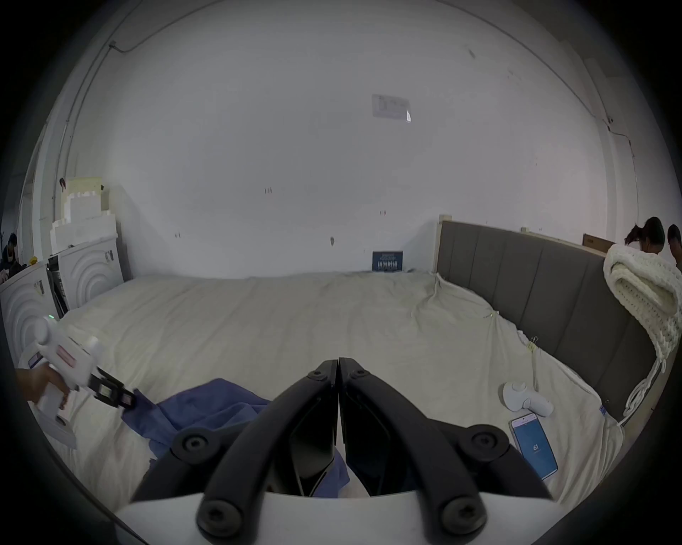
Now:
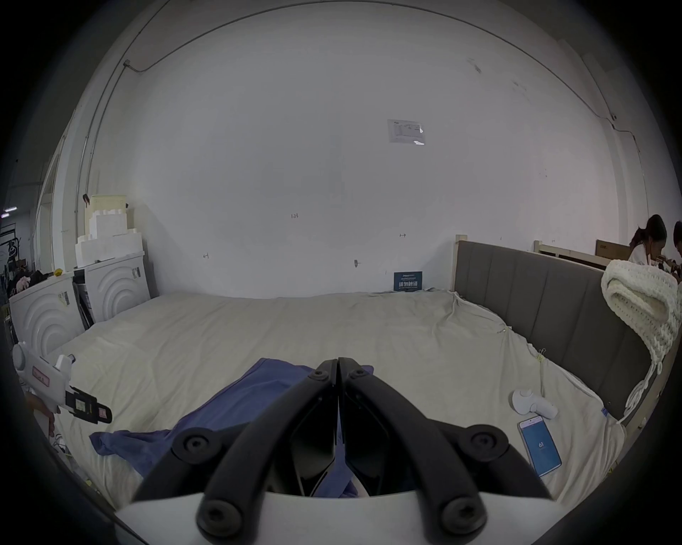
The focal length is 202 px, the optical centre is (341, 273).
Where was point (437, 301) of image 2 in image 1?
[418, 282]
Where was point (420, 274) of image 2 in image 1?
[400, 254]
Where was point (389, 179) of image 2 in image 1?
[371, 154]
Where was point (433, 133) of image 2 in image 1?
[420, 112]
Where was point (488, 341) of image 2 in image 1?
[474, 326]
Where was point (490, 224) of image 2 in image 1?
[476, 207]
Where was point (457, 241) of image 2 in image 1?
[441, 221]
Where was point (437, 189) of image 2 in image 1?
[422, 167]
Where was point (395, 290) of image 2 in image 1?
[374, 270]
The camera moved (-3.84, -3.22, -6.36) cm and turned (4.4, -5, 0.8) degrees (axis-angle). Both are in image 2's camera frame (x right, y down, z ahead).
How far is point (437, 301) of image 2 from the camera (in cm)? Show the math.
In image 1: (418, 282)
Lens distortion: too large to triangulate
Depth by eye ≈ 90.0 cm
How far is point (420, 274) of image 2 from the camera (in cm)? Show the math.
In image 1: (400, 254)
Lens distortion: small
Without the rotation = (400, 254) rotated by (-4.4, 5, -0.8) degrees = (419, 268)
Parallax in y = 268 - 274 = -6 px, too small to triangulate
Depth by eye ≈ 116.2 cm
